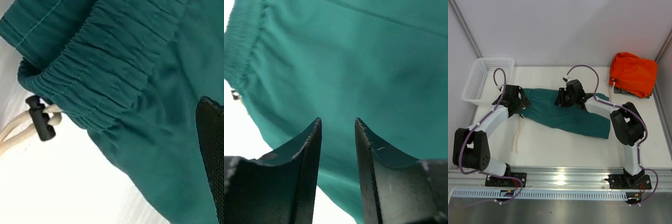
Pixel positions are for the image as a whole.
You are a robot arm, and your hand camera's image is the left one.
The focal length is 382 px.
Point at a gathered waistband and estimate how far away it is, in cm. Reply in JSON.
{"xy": [131, 12], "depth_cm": 18.7}
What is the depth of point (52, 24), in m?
0.189
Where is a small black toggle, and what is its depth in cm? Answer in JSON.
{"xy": [40, 118], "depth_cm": 20.6}
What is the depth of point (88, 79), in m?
0.190
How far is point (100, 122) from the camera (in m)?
0.201
